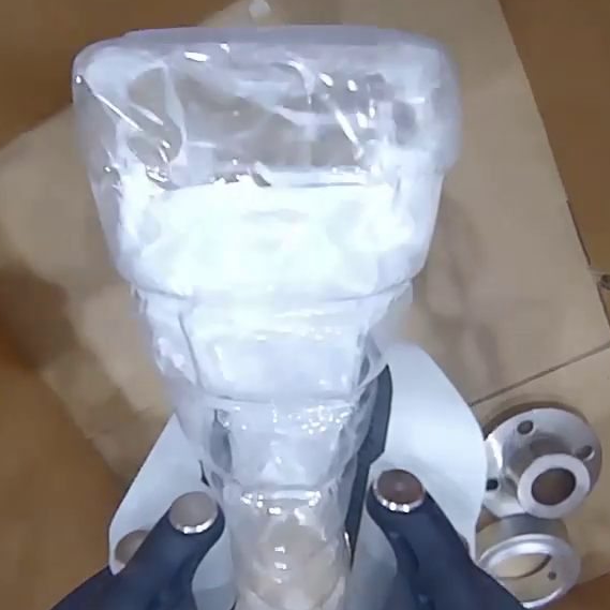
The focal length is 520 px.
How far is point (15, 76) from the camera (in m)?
0.15
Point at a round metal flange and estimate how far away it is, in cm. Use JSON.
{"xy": [542, 449], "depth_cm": 22.5}
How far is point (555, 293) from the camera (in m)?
0.21
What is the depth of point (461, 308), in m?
0.21
